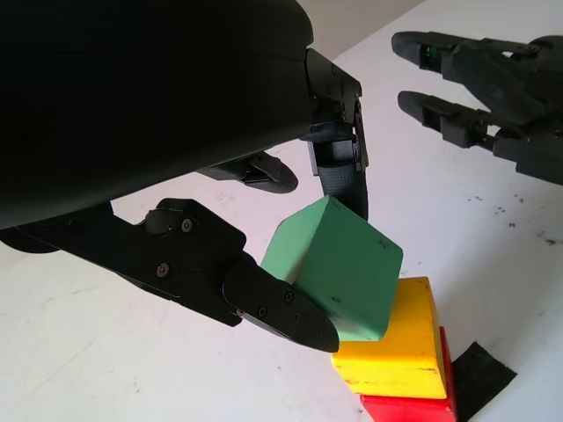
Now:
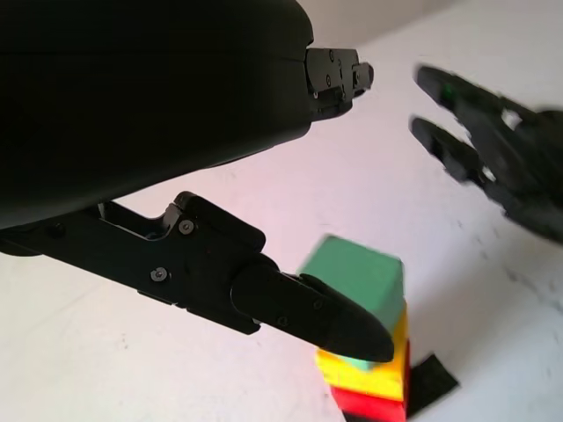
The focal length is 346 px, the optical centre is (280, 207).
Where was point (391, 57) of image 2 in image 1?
[373, 53]
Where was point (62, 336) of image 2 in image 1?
[73, 390]
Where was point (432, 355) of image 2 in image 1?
[474, 343]
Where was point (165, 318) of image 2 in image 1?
[176, 353]
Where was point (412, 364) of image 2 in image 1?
[452, 357]
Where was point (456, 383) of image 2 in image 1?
[513, 374]
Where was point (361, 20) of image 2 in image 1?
[337, 24]
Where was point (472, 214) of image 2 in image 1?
[488, 185]
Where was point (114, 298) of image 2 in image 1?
[123, 341]
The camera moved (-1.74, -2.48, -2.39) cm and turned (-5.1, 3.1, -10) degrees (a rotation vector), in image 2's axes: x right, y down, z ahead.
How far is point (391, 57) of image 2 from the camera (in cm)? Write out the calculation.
Same point in image 1: (373, 53)
Lens distortion: small
Corrected for the turn = (373, 53) rotated by (5.1, -3.1, 10) degrees = (385, 35)
Disparity in y = 35 − 57 = -22 px
Pixels from centre = 35 − 207 = -172 px
Depth = (focal length × move down − pixels from centre × move ahead) / disparity = (346 × (-2.48) − (-172) × (-2.39)) / (-22) = (-858.08 − 411.08) / (-22) = -1269.16 / (-22) = 57.7 cm
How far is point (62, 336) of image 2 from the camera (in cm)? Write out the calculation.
Same point in image 1: (73, 390)
Lens distortion: small
Corrected for the turn = (73, 390) rotated by (5.1, -3.1, 10) degrees = (29, 319)
Disparity in x = 29 − 62 = -33 px
Pixels from centre = 29 − 280 = -251 px
Depth = (focal length × move right − pixels from centre × move ahead) / disparity = (346 × (-1.74) − (-251) × (-2.39)) / (-33) = (-602.04 − 599.89) / (-33) = -1201.93 / (-33) = 36.4 cm
